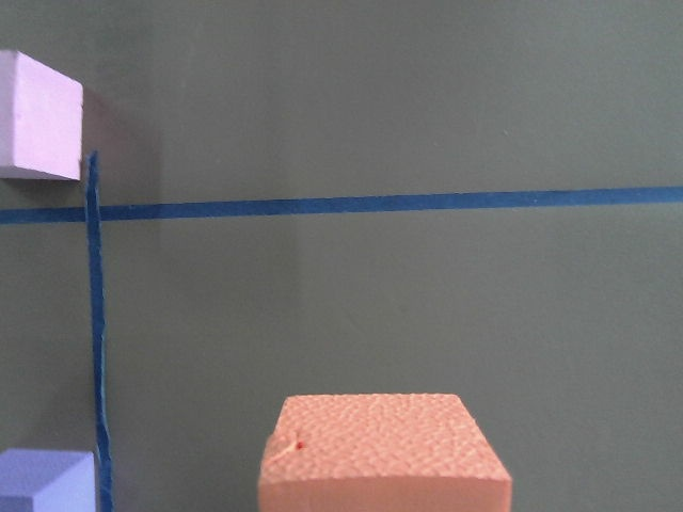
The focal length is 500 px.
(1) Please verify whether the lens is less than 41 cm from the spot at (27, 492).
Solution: Yes.
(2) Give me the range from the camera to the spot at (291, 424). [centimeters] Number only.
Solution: 12.2
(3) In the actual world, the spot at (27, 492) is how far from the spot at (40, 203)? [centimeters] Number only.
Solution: 17.3
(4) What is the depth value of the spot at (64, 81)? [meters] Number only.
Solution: 0.303
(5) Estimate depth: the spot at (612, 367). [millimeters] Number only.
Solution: 302
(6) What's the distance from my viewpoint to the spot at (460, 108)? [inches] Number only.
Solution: 12.2
